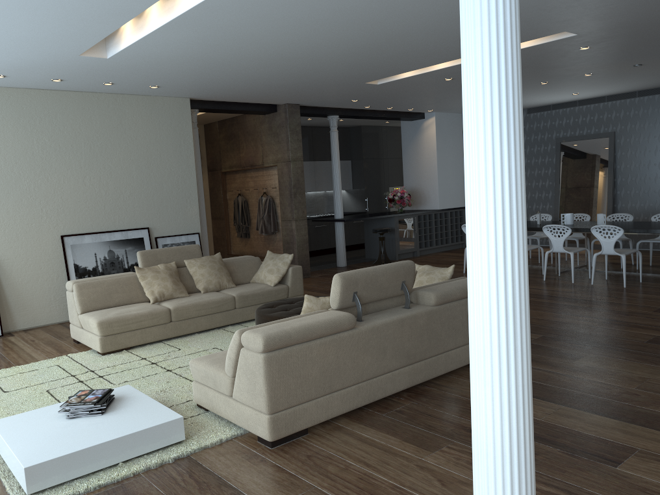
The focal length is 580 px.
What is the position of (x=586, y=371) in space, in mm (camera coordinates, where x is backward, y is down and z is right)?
(-4485, 963, 2000)

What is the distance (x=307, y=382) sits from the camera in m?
3.60

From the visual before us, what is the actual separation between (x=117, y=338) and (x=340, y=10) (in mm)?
3782

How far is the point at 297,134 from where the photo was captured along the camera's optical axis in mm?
9866

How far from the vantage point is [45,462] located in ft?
10.1

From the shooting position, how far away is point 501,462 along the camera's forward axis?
5.43ft

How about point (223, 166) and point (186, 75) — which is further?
point (223, 166)

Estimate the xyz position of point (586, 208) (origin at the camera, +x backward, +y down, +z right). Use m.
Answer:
(-11.63, -0.79, 5.17)

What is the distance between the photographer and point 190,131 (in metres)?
8.58

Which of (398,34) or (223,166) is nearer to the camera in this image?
(398,34)

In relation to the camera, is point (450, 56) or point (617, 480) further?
point (450, 56)

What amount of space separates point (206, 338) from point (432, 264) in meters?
5.74

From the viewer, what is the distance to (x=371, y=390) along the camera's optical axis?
3961mm

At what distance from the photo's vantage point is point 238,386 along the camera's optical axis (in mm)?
3651

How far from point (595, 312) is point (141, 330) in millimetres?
4898

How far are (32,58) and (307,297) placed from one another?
12.9 ft

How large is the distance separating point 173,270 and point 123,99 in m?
2.79

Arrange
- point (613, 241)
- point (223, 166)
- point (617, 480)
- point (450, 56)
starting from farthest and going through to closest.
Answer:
1. point (223, 166)
2. point (613, 241)
3. point (450, 56)
4. point (617, 480)

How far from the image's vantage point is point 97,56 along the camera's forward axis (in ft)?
19.2

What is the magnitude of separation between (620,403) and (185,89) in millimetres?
6467

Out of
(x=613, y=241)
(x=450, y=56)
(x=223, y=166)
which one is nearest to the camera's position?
(x=450, y=56)

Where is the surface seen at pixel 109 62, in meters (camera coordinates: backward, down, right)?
(-6.10, -1.96, -2.33)

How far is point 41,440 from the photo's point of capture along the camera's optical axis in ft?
11.0
